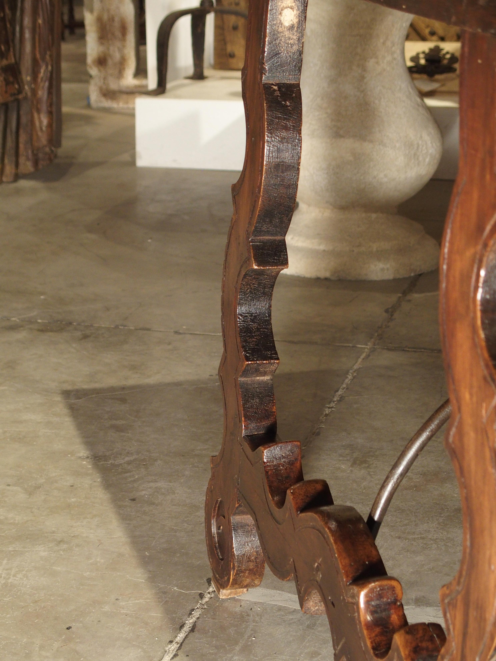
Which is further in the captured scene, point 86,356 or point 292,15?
point 86,356

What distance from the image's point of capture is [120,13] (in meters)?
6.58

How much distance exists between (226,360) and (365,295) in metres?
1.82

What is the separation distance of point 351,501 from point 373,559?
0.76 meters

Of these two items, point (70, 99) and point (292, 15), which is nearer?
point (292, 15)

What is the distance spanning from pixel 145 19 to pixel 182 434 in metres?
5.68

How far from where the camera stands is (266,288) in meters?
1.27

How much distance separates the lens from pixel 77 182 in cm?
467

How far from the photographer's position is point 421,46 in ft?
20.2

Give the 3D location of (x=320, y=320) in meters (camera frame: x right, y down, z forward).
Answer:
(0.25, -0.03, 2.88)

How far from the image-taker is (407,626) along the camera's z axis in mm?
984

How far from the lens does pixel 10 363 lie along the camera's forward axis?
250 centimetres

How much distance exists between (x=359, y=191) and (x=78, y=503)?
1.93m

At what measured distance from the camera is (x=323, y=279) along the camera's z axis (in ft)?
10.9

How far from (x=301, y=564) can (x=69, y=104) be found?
639 centimetres

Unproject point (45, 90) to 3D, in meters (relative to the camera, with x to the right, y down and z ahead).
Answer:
(-1.17, -1.39, 4.80)

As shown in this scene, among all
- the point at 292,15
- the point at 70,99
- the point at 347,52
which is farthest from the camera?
the point at 70,99

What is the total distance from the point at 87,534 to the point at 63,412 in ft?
1.86

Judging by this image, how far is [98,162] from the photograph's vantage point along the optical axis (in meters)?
5.14

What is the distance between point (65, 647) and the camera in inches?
55.1

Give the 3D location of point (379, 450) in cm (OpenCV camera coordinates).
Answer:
(32, 29, 204)

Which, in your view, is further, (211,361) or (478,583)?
(211,361)

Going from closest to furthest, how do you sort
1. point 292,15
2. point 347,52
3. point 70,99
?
point 292,15
point 347,52
point 70,99
